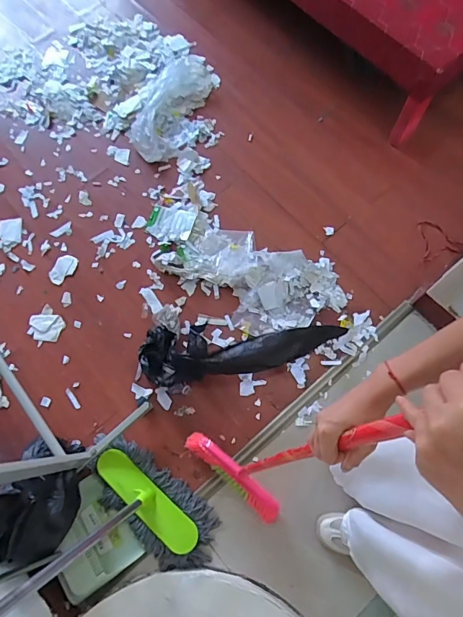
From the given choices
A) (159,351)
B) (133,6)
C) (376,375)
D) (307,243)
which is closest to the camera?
(376,375)

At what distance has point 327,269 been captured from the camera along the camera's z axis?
1.365 meters

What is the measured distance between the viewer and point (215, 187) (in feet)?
4.843

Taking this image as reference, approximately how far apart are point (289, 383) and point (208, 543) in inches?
19.77

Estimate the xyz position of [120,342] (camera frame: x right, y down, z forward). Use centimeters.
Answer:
(-36.3, 11.2, 132.8)

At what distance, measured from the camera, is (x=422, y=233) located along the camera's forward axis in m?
1.395

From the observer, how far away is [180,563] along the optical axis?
3.616 ft

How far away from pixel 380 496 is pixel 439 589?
0.261 meters

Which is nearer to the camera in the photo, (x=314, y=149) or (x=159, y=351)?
(x=159, y=351)

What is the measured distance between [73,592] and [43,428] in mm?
426

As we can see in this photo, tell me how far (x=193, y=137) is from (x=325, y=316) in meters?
0.837

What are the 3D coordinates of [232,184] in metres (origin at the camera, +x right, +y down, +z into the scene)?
(0.004, -0.446, 1.470)

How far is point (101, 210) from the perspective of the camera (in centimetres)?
148.0

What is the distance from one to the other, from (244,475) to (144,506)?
0.293m

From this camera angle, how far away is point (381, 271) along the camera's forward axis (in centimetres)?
138.3

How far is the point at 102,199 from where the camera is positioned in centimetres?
149.3

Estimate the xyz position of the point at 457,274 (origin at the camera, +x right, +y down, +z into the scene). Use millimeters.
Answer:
(590, -89, 1064)

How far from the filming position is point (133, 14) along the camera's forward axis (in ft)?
5.627

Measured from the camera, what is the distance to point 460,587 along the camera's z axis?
496 millimetres

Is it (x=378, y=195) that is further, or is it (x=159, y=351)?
(x=378, y=195)

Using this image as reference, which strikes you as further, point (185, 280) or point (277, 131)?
point (277, 131)

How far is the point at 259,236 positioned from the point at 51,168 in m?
0.834

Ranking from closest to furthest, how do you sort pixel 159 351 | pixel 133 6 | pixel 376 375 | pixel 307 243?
pixel 376 375 < pixel 159 351 < pixel 307 243 < pixel 133 6
